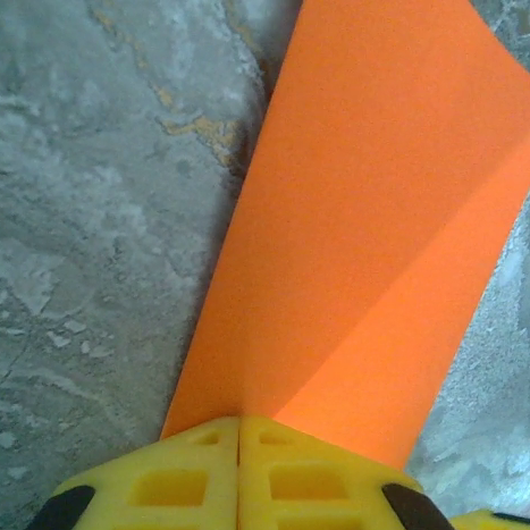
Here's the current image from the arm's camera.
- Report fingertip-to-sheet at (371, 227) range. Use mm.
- ~53 mm
